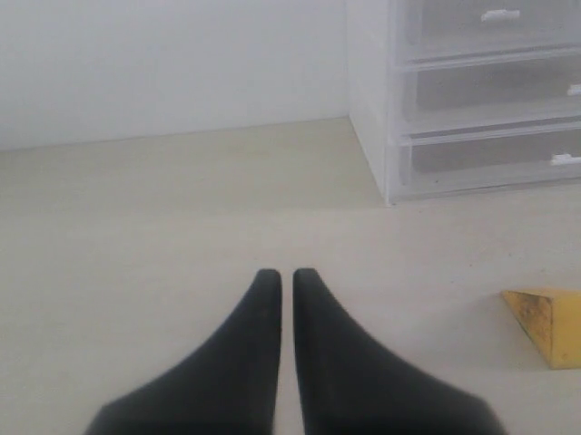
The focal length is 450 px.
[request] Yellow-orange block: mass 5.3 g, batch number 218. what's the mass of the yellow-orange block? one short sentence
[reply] The yellow-orange block has a mass of 5.3 g.
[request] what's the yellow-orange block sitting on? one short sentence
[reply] The yellow-orange block is on the pale, flat surface.
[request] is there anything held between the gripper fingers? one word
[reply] No
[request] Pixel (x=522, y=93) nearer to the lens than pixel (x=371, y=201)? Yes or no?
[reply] yes
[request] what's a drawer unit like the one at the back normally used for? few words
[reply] storing small items
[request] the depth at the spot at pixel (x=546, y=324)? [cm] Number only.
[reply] 29.7
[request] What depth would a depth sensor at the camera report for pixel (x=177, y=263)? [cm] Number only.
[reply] 42.6
